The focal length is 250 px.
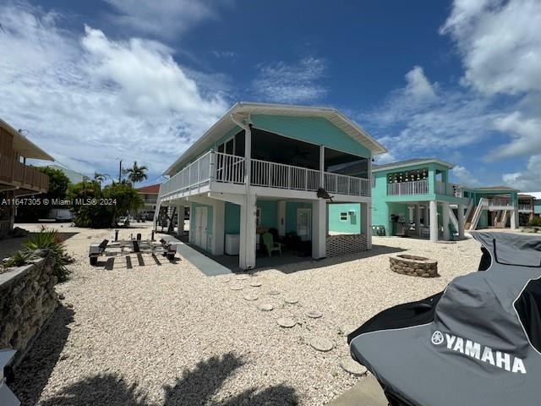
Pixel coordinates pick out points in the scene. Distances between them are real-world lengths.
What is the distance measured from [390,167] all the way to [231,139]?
1502 cm

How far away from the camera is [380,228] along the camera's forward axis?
21719 mm

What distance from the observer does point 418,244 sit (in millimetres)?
16578

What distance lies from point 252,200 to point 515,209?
132 ft

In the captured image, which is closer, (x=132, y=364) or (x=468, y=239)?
(x=132, y=364)

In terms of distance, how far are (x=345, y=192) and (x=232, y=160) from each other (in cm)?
643

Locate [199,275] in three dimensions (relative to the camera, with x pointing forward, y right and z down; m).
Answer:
(8.43, -2.39, 2.42)

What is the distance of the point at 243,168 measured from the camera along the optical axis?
962cm

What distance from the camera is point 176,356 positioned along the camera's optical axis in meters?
3.82

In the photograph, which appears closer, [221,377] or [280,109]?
[221,377]

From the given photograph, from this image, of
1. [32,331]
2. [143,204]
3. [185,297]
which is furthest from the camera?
[143,204]

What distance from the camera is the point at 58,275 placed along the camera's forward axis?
7.39m

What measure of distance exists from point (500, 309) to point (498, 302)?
0.14 feet

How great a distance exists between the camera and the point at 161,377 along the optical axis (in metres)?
3.35

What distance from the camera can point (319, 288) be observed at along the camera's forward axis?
712 centimetres

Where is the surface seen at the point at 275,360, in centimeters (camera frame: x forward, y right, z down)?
(372, 7, 233)

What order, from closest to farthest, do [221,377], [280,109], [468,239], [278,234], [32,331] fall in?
[221,377] < [32,331] < [280,109] < [278,234] < [468,239]

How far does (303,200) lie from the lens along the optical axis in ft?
41.3

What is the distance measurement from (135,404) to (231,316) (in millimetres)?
2472

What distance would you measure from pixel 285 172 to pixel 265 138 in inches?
88.5

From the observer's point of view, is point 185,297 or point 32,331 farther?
point 185,297

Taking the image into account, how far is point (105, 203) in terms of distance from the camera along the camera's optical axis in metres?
27.3

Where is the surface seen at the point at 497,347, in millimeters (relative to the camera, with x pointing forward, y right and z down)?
(1580, 1425, 905)
